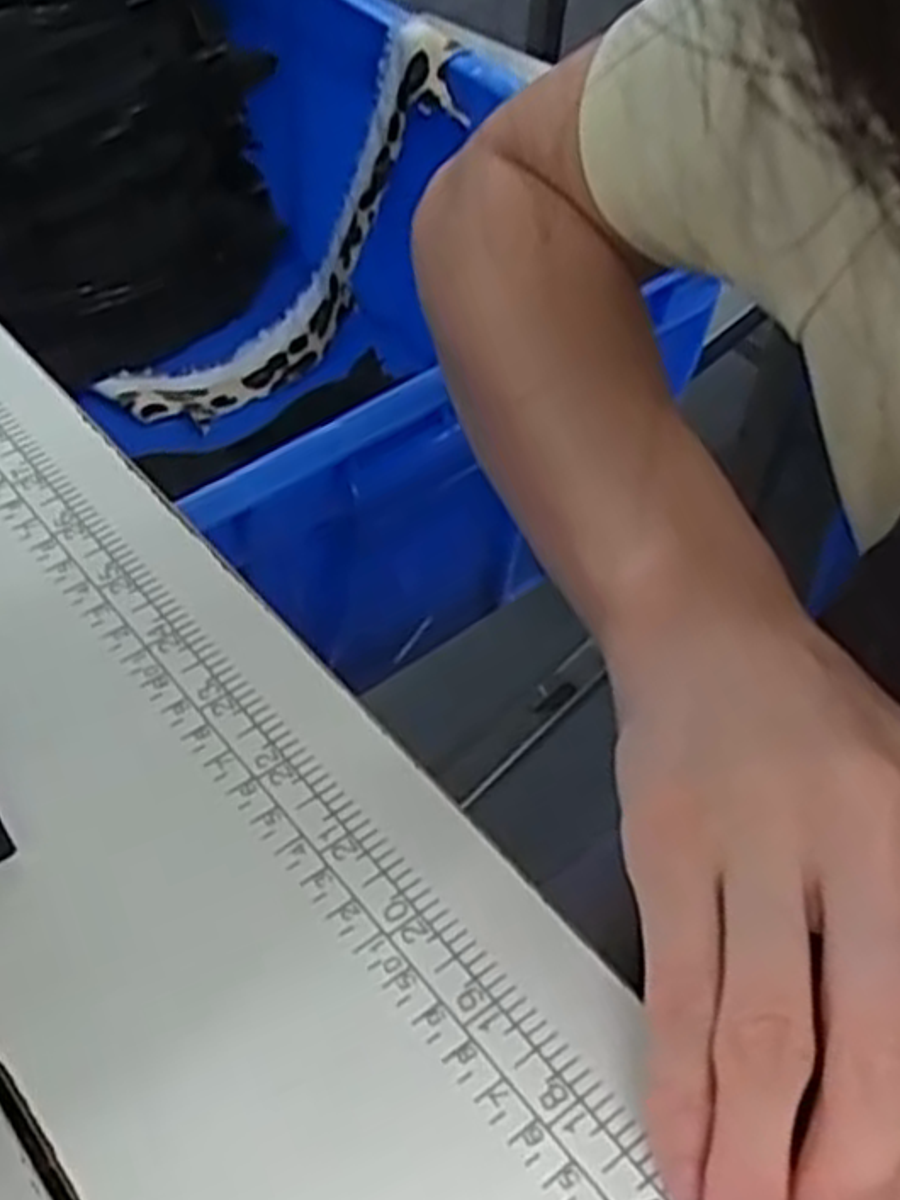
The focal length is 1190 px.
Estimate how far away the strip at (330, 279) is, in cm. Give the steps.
Opposite edges: (460, 44), (147, 422)
Real span ≈ 27.3 cm
Span in pixels = √((460 − 147)² + (422 − 44)²) = 491 px
Distance = focal length × real span ÷ span in pixels = 1190 × 27.3 ÷ 491 = 66.2 cm
